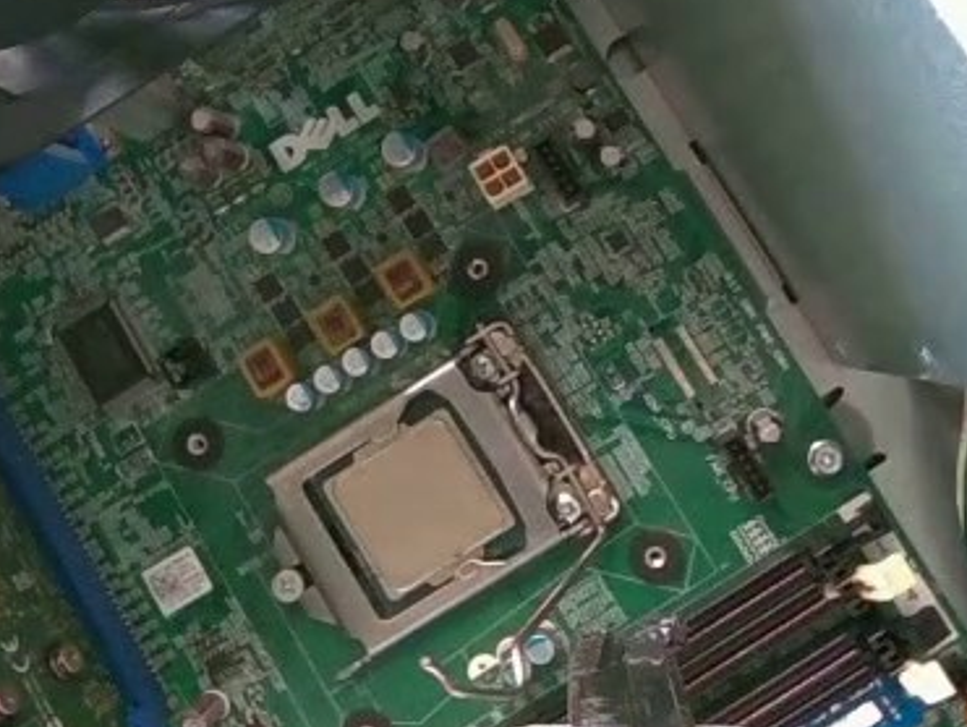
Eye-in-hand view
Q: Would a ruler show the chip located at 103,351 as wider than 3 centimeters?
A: No.
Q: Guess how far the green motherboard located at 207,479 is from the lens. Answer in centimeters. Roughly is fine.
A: Approximately 24 centimeters.
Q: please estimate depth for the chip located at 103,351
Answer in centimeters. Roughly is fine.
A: Somewhere near 24 centimeters.
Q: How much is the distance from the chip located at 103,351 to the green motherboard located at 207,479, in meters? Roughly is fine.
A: 0.04 meters
